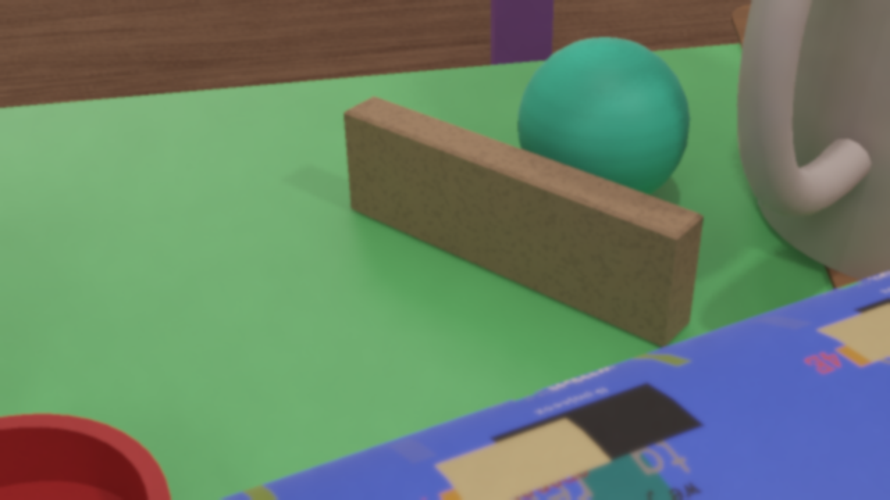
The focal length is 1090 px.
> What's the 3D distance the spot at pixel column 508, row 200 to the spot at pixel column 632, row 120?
about 36 millimetres
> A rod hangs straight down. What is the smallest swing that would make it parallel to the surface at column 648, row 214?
about 89°
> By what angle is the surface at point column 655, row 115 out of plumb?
about 27°
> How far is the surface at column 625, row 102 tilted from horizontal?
about 50°
